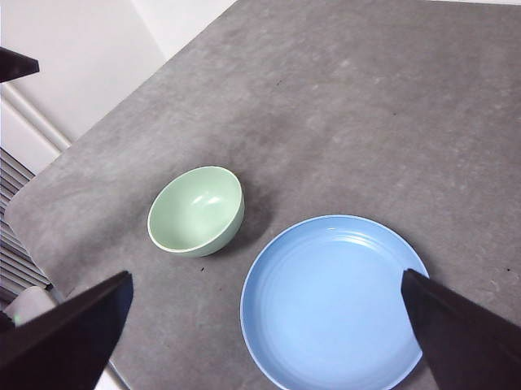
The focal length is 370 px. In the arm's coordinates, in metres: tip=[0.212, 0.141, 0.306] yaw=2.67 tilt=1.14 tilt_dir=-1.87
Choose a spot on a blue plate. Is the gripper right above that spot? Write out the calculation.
Blue plate: at (326, 325)
Where the gripper would land: below the picture
Offset right in the picture ≈ -0.033 m
Offset up in the picture ≈ 0.097 m
Picture right, in the arm's axes = (cos(yaw), sin(yaw)) = (cos(2.67), sin(2.67)) = (-0.891, 0.454)
Picture up, in the arm's axes = (-sin(yaw), cos(yaw)) = (-0.454, -0.891)
Move = offset right · picture right + offset up · picture up = -0.033 · (-0.891, 0.454) + 0.097 · (-0.454, -0.891) = (-0.015, -0.101) m
Goal = tip + move = (0.212, 0.141) + (-0.015, -0.101) = (0.197, 0.040) m
Length of the move = √((-0.015)² + (-0.101)²) = 0.102 m
Lined up (within 0.02 m)? 0.102 ≥ 0.02, so no
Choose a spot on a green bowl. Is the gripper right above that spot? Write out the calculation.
Green bowl: at (196, 214)
Where the gripper would land: below the picture
Offset right in the picture ≈ -0.199 m
Offset up in the picture ≈ 0.274 m
Picture right, in the arm's axes = (cos(yaw), sin(yaw)) = (cos(2.67), sin(2.67)) = (-0.891, 0.454)
Picture up, in the arm's axes = (-sin(yaw), cos(yaw)) = (-0.454, -0.891)
Move = offset right · picture right + offset up · picture up = -0.199 · (-0.891, 0.454) + 0.274 · (-0.454, -0.891) = (0.053, -0.334) m
Goal = tip + move = (0.212, 0.141) + (0.053, -0.334) = (0.265, -0.193) m
Length of the move = √(0.053² + (-0.334)²) = 0.338 m
Lined up (within 0.02 m)? 0.338 ≥ 0.02, so no
